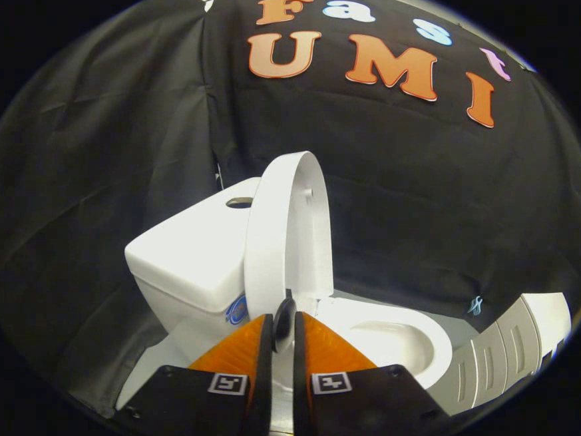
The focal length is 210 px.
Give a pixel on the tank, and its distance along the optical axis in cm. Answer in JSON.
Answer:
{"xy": [188, 255], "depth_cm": 19.9}

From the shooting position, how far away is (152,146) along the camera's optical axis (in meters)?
0.789

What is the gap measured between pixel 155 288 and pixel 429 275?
1375 mm

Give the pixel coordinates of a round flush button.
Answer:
(239, 202)

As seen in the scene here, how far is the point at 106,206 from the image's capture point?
63.9 cm

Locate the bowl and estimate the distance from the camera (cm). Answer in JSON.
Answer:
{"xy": [400, 339], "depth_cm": 50.6}

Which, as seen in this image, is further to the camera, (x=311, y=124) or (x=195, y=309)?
(x=311, y=124)

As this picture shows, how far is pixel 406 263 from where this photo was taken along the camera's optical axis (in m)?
1.104

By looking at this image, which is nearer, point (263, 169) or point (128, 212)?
point (128, 212)

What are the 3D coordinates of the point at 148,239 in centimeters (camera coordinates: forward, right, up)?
(22.1, -17.5, -2.8)

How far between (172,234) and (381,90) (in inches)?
38.69

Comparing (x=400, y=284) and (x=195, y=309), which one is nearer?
(x=195, y=309)

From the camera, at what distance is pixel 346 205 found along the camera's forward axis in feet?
3.513

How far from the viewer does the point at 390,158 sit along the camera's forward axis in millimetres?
865

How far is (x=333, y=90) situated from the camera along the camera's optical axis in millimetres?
781

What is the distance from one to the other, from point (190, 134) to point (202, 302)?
3.577ft

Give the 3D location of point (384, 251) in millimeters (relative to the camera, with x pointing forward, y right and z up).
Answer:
(1123, 534, -216)

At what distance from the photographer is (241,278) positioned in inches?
7.90

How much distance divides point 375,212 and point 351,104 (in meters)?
0.612

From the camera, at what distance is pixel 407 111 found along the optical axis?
28.32 inches
